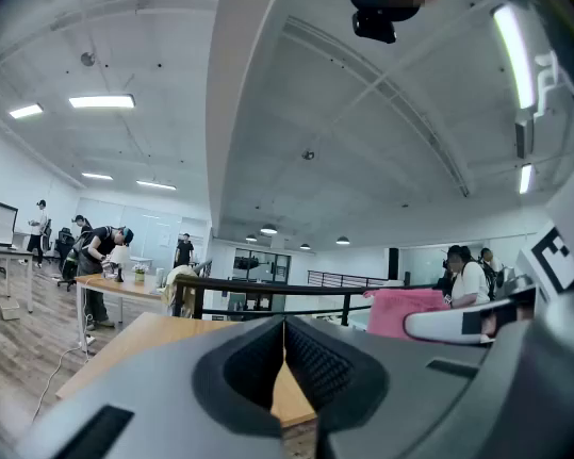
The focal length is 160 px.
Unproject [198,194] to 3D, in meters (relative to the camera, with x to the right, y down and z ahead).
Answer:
(-3.334, -1.364, 5.542)

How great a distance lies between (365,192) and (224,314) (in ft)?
16.373

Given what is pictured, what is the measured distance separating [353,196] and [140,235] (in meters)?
7.337

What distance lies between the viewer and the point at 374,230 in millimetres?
6553

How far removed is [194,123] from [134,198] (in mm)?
4135

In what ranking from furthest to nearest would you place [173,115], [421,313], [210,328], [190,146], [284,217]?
[284,217]
[190,146]
[173,115]
[210,328]
[421,313]

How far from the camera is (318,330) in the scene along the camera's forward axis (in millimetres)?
80

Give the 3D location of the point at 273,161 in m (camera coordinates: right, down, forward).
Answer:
(-0.333, -1.700, 3.824)

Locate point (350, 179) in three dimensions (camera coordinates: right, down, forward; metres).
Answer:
(1.770, -1.393, 4.226)

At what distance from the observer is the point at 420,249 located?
17.436ft

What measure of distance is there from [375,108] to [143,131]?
5003 millimetres

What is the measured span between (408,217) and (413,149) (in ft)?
11.363

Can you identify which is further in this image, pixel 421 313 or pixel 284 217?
pixel 284 217

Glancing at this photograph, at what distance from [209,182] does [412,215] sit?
6640mm

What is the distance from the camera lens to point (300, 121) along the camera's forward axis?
8.788ft

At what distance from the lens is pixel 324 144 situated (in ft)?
10.357

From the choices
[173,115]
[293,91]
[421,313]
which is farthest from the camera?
[173,115]

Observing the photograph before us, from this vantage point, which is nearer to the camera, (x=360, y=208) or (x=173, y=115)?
(x=173, y=115)

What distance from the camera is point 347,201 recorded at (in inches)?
213.71

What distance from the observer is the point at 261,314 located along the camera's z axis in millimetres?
1180

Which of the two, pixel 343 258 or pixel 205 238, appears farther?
pixel 343 258

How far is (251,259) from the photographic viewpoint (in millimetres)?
7035

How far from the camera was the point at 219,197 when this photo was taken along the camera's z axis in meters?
2.743
